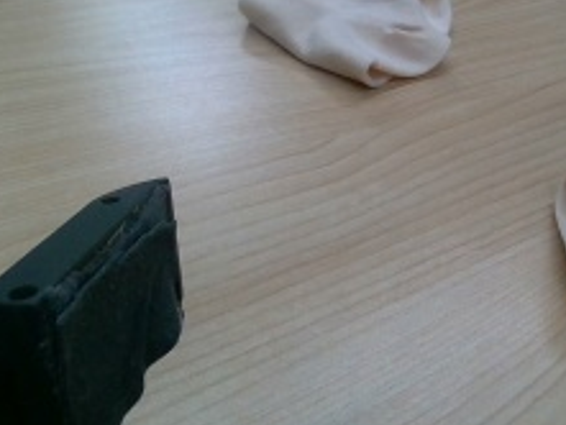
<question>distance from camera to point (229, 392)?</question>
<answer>6.0 in</answer>
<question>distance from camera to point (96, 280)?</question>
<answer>2.9 in</answer>
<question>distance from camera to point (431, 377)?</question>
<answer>6.1 in</answer>
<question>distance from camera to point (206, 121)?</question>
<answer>9.0 in</answer>
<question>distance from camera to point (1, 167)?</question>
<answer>8.1 in</answer>
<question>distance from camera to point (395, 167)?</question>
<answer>8.4 in</answer>
